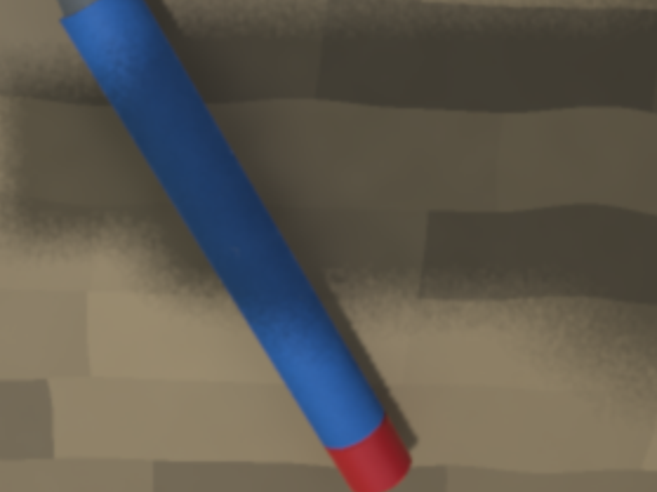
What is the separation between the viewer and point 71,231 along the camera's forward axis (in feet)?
0.693

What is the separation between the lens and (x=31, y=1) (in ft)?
0.642

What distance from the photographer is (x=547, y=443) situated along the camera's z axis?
0.791 feet

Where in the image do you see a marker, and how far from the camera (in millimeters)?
[213,194], 197 millimeters

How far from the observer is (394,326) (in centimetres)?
22.7
